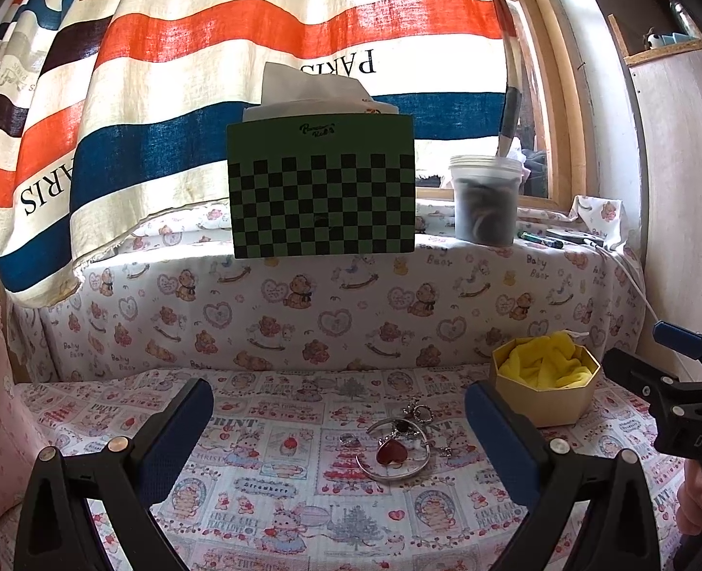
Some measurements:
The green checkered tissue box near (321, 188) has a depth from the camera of 26 centimetres.
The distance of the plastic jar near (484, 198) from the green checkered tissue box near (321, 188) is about 19 centimetres.
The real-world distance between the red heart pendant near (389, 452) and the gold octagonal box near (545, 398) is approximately 14 centimetres.
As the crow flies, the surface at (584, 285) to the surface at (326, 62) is 47 centimetres.
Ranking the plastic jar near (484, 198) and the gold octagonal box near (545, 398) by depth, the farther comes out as the plastic jar.
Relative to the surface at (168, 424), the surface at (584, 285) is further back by 25 centimetres.
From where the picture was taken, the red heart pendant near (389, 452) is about 20 centimetres away.
